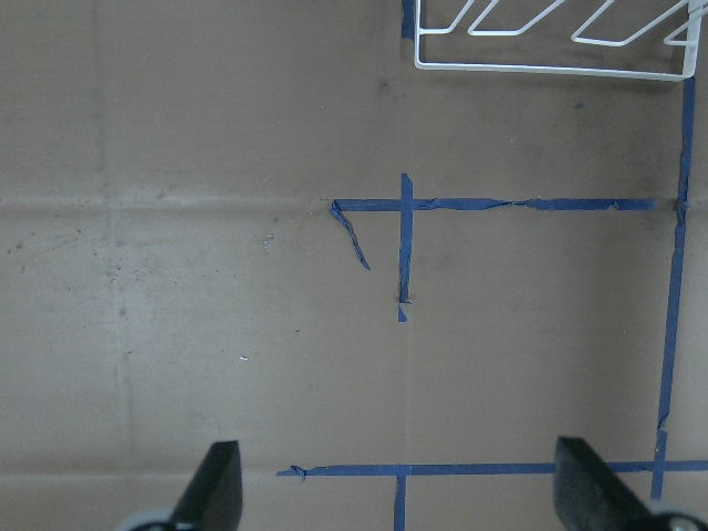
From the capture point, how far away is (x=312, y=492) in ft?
1.553

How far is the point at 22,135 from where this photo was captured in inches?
16.74

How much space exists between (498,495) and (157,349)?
338 mm

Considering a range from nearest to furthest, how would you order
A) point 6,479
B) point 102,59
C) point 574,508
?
point 574,508
point 102,59
point 6,479

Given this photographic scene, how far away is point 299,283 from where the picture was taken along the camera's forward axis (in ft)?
1.468

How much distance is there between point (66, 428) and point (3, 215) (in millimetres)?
195

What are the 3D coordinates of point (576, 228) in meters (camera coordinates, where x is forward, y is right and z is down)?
(0.446, 0.191, -0.032)

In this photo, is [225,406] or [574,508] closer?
[574,508]

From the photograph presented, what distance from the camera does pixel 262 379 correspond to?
0.458 meters

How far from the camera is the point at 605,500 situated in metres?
0.114

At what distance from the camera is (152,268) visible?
1.452 feet

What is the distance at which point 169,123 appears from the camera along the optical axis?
1.401 ft

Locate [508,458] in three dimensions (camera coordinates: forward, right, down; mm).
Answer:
(473, 140, 177)

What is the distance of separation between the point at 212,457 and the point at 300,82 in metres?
0.354

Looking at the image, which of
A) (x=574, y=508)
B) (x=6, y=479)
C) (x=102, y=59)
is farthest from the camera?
(x=6, y=479)

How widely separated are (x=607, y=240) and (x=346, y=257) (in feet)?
0.748

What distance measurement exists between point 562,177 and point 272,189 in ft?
0.812

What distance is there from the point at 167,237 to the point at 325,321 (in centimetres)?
15.3

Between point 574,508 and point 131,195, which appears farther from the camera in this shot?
point 131,195

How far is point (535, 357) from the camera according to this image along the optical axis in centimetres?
46.1

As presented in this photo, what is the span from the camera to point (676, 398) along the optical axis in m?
0.468

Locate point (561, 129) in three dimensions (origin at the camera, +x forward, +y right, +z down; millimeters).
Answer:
(435, 173, -115)

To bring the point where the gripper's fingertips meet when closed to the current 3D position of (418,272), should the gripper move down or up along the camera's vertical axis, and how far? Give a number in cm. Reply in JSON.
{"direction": "up", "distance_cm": 5.1}

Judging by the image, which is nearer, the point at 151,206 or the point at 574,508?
the point at 574,508

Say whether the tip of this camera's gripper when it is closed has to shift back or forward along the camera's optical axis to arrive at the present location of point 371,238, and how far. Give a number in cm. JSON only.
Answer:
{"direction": "forward", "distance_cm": 28.3}

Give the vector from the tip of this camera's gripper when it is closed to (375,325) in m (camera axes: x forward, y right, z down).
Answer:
(0.294, 0.005, -0.005)

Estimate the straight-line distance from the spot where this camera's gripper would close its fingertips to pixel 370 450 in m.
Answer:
0.328
